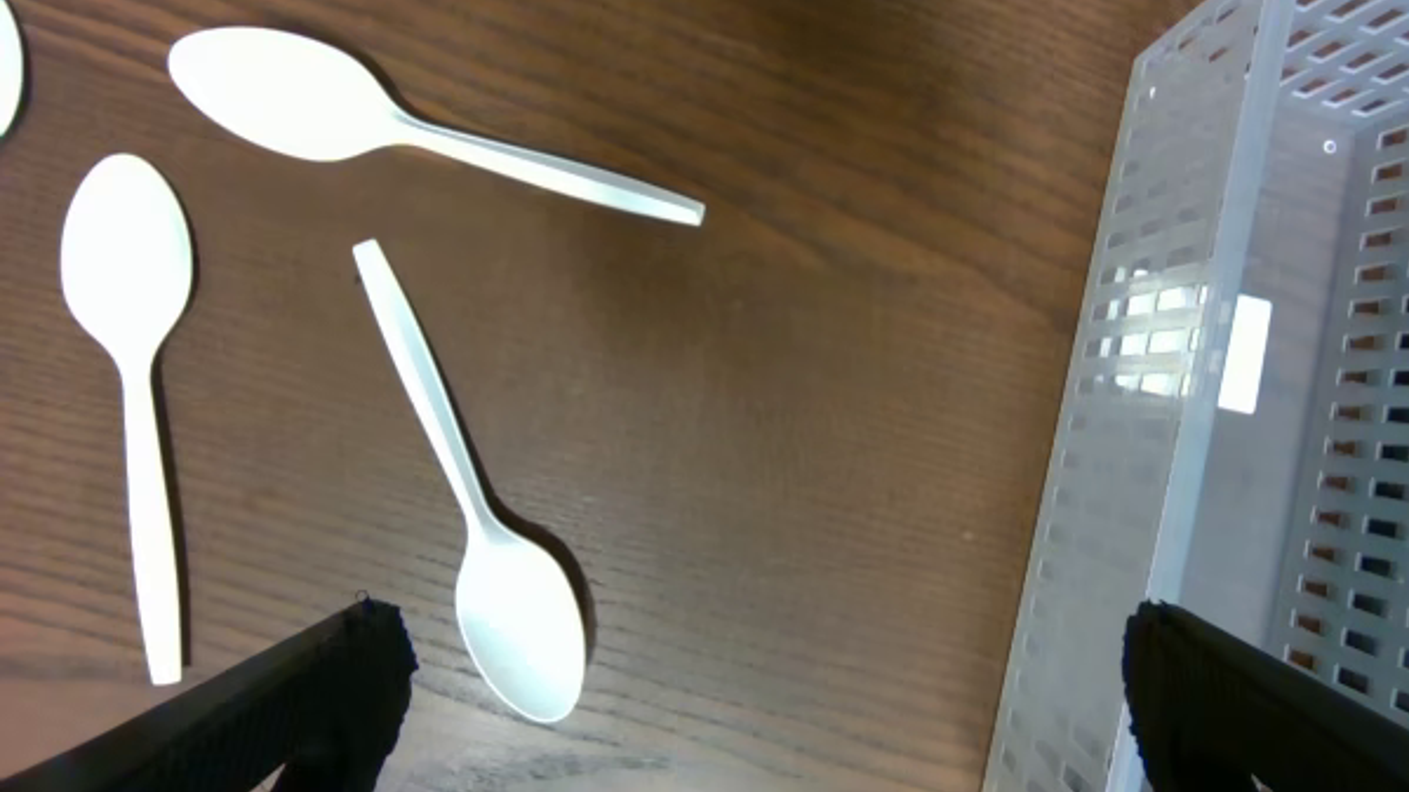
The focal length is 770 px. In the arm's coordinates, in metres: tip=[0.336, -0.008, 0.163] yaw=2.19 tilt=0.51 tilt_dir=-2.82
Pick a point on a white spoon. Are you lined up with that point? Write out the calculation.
White spoon: pixel (128, 247)
Where the gripper would land: (671, 487)
Gap right in the picture ≈ -0.176 m
Gap up in the picture ≈ 0.077 m
Picture right, in the arm's axes = (cos(yaw), sin(yaw)) = (cos(2.19), sin(2.19)) = (-0.580, 0.814)
Picture up, in the arm's axes = (-sin(yaw), cos(yaw)) = (-0.814, -0.580)
Move = gap right × picture right + gap up × picture up = -0.176 × (-0.580, 0.814) + 0.077 × (-0.814, -0.580) = (0.039, -0.188) m
Goal = tip + move = (0.336, -0.008) + (0.039, -0.188) = (0.375, -0.196) m
Distance to move = √(0.039² + (-0.188)²) = 0.192 m
Lined up (within 0.02 m)? 0.192 ≥ 0.02, so no
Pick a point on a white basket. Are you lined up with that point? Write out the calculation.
White basket: pixel (1273, 494)
Where the gripper would land: (671, 487)
Gap right in the picture ≈ 0.237 m
Gap up in the picture ≈ -0.004 m
Picture right, in the arm's axes = (cos(yaw), sin(yaw)) = (cos(2.19), sin(2.19)) = (-0.580, 0.814)
Picture up, in the arm's axes = (-sin(yaw), cos(yaw)) = (-0.814, -0.580)
Move = gap right × picture right + gap up × picture up = 0.237 × (-0.580, 0.814) + (-0.004) × (-0.814, -0.580) = (-0.134, 0.195) m
Goal = tip + move = (0.336, -0.008) + (-0.134, 0.195) = (0.202, 0.187) m
Distance to move = √((-0.134)² + 0.195²) = 0.237 m
Lined up (within 0.02 m)? 0.237 ≥ 0.02, so no
